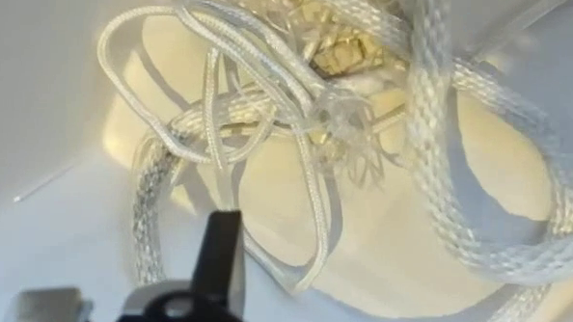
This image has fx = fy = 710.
depth of the point at column 561, row 125 (inches) ... 13
the point at column 287, row 224 distance from viewpoint (inches) ... 16
the point at column 212, row 68 distance from viewpoint (inches) ... 15
depth of the point at column 80, row 65 (inches) ... 14
the point at column 258, row 93–the point at column 212, row 68 distance (inches) ... 1
